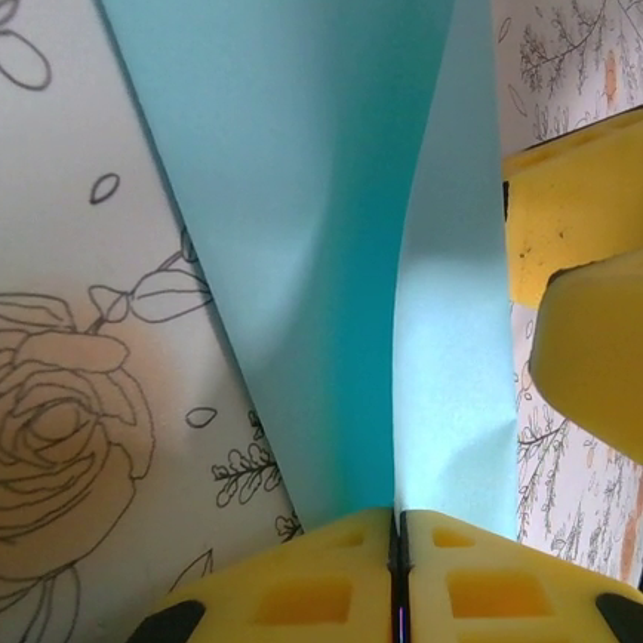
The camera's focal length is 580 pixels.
Prompt: Determine whether the gripper is lined up with the cyan-blue paper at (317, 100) to a tolerance of 2 inches.
[A] Yes [B] No
Response: [B] No

Prompt: Would the gripper still be short of the cyan-blue paper after advancing 0.3 inches in the direction it points?
[A] No [B] Yes
Response: [B] Yes

